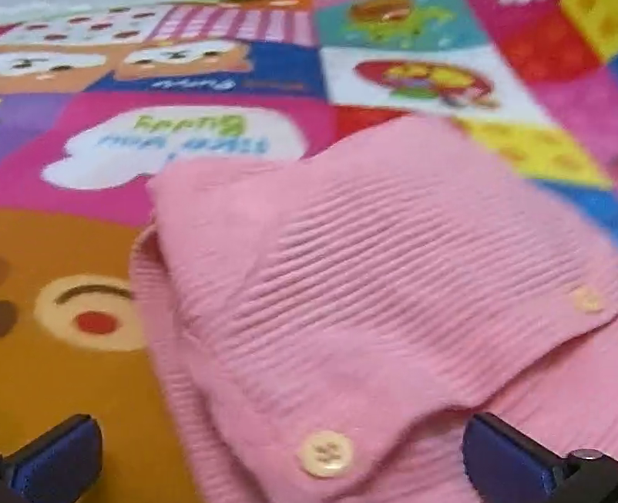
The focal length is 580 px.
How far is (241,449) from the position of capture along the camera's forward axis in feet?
0.43

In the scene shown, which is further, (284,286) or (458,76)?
(458,76)

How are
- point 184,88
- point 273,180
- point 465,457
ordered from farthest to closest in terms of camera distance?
1. point 184,88
2. point 273,180
3. point 465,457

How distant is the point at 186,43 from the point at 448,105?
11.02 inches

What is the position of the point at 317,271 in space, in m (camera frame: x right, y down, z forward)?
(0.002, 0.006, 0.162)

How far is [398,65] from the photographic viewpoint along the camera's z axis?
540mm

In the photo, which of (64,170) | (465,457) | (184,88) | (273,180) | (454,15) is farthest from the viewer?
(454,15)

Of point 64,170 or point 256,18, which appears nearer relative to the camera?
point 64,170

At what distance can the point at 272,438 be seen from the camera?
0.428 ft

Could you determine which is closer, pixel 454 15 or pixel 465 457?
pixel 465 457

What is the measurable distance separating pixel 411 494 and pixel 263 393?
4.3cm

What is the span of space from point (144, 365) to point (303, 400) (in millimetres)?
66

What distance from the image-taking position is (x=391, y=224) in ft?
0.60

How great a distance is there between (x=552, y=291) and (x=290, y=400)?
0.304 feet

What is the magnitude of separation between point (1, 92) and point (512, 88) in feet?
1.48

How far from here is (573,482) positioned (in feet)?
0.27

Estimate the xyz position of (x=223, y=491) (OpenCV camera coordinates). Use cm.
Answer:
(-2.2, 6.2, 13.9)

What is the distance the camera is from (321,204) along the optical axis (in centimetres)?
18.3

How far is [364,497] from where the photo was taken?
122 millimetres

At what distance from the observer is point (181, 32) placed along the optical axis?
59.1cm

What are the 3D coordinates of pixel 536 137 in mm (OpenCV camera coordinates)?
(172, -87, 404)

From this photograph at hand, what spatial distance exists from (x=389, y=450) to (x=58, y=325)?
123 mm

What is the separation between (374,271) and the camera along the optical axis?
0.17 metres
